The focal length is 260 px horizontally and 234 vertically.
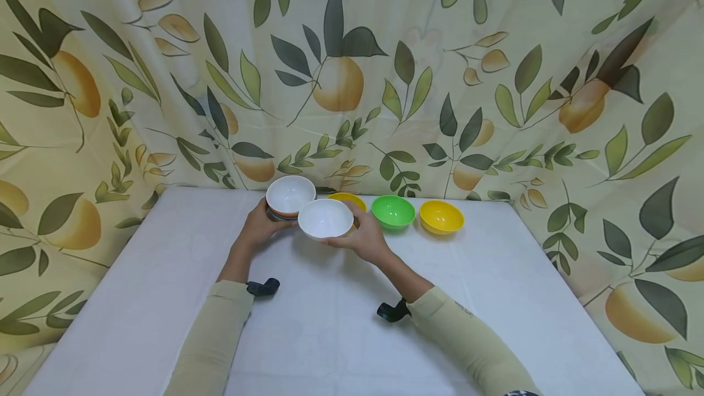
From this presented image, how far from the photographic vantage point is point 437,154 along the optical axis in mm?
665

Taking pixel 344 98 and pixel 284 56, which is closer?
pixel 284 56

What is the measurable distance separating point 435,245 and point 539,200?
0.987ft

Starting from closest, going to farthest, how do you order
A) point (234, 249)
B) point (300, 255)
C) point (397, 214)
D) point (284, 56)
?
point (284, 56), point (234, 249), point (300, 255), point (397, 214)

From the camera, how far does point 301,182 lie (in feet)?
2.081

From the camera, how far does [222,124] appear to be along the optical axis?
58.3cm

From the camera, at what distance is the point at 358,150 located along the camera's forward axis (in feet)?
2.032

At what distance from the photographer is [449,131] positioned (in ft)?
1.991

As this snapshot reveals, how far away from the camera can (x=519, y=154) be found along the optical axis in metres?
0.671

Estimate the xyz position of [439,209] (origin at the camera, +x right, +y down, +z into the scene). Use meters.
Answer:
(0.254, 0.031, 0.677)

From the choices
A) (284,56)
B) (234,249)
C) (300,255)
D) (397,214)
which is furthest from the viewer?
(397,214)

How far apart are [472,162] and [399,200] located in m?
0.215

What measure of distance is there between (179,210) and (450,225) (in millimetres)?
686

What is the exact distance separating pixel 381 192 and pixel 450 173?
19.7 cm

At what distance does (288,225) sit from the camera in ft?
1.951

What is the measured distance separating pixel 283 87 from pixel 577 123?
0.623 metres

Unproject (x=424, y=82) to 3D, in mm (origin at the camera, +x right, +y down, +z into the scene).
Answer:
(164, -252, 516)

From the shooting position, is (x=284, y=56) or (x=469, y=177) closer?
(x=284, y=56)

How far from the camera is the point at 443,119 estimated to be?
1.899 feet

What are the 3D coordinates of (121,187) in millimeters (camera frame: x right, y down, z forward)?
(-454, -24, 546)

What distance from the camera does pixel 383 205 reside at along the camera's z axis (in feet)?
2.240

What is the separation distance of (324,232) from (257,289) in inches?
6.76

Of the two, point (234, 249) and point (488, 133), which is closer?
point (234, 249)
